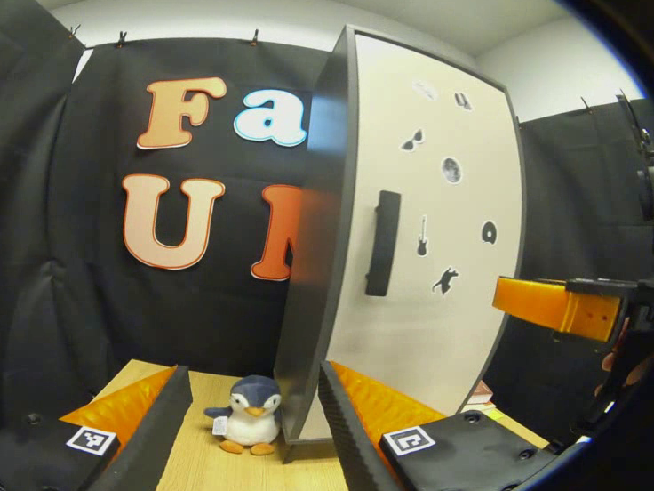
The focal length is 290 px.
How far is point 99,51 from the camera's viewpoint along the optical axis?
1.982ft

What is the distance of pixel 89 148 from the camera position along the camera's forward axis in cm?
63.2

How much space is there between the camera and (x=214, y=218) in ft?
2.531

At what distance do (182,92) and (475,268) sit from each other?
3.336 ft

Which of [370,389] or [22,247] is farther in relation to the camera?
[22,247]

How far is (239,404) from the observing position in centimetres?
43.6

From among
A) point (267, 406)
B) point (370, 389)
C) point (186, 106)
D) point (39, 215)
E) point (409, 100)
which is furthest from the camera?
point (186, 106)

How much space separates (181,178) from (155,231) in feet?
0.663

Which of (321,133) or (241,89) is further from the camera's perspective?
(241,89)

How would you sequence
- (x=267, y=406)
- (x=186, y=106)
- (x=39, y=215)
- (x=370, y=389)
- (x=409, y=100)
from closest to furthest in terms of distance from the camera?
(x=370, y=389), (x=409, y=100), (x=267, y=406), (x=39, y=215), (x=186, y=106)

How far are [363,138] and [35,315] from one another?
999 millimetres

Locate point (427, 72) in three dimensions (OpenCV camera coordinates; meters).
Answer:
(0.198, -0.324, 0.383)

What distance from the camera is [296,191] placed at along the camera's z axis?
81.9 centimetres

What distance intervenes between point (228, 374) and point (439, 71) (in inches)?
41.75

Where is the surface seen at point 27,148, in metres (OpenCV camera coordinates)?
(-0.847, -0.341, 0.427)

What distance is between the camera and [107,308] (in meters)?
0.695

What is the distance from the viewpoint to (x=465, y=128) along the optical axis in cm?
39.7

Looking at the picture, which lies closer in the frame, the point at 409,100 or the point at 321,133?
the point at 409,100

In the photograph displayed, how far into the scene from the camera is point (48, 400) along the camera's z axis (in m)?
0.444

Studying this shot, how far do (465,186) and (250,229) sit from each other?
0.597 meters

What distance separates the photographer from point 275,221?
80.4cm

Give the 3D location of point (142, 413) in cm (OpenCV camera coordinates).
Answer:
(-6.8, 8.0, 7.8)

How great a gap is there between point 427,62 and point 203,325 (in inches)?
36.90
